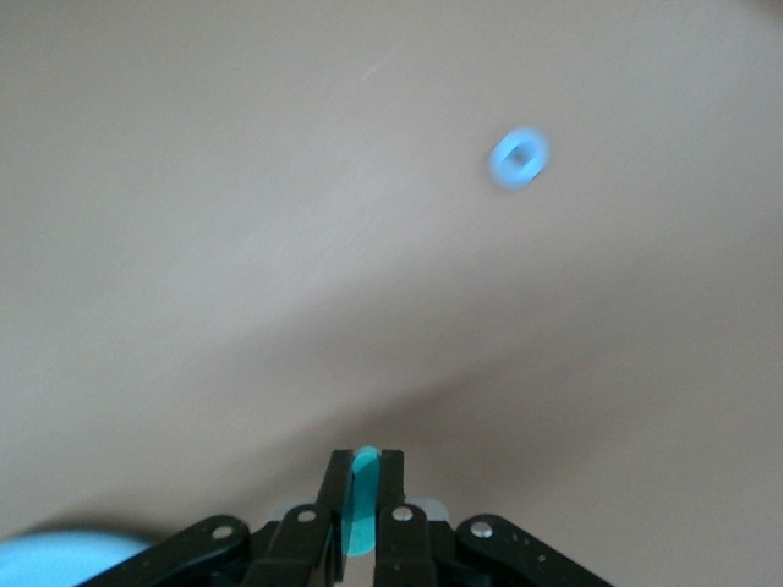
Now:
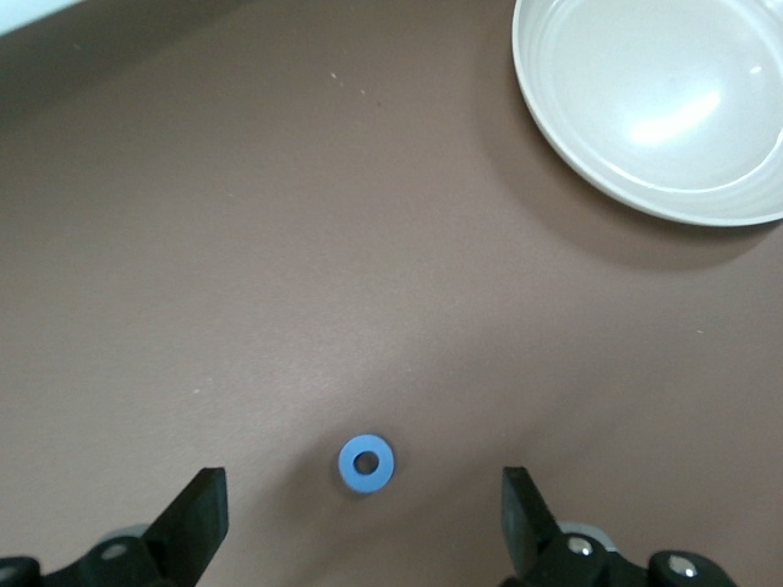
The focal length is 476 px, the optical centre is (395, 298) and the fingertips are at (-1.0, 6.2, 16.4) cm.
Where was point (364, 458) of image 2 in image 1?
[516, 155]
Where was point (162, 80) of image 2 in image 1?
out of view
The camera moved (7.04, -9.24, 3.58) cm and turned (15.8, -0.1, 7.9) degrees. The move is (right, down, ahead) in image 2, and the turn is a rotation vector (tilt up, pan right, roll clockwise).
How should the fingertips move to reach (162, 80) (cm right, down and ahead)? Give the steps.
Same point in image 1: out of view, so can't triangulate
Depth by eye ≈ 26.2 cm
Right of the camera ≈ -13.0 cm
Down from the camera ≈ -12.2 cm
Offset = (right, down, depth) − fingertips = (-13.0, -12.2, 26.2) − (-1.0, 6.2, 16.4) = (-12.0, -18.4, 9.8) cm
If I closed now, would that point be between the fingertips? no
